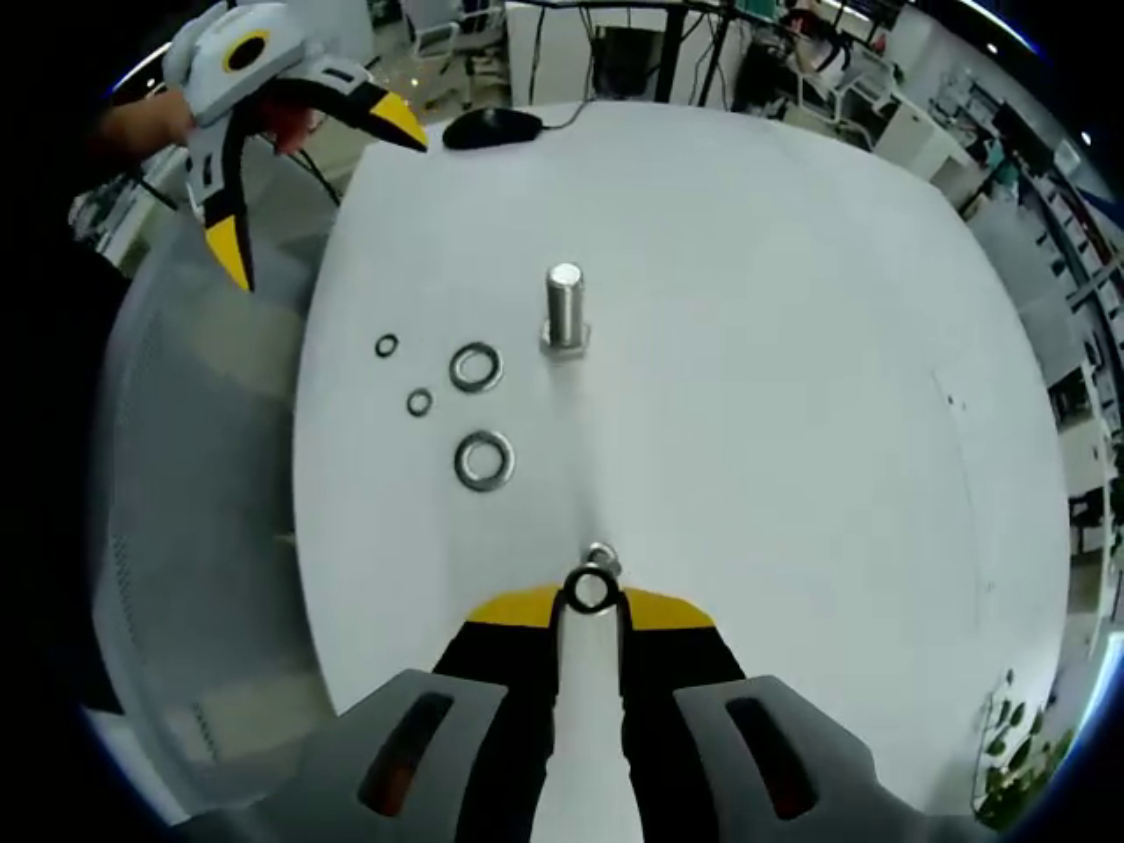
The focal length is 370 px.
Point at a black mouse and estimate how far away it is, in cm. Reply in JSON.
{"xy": [485, 127], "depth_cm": 29.7}
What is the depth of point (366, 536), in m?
0.199
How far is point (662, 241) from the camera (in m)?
0.267
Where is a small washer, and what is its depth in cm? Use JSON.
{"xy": [482, 438], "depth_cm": 21.7}
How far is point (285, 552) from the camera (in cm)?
19.6
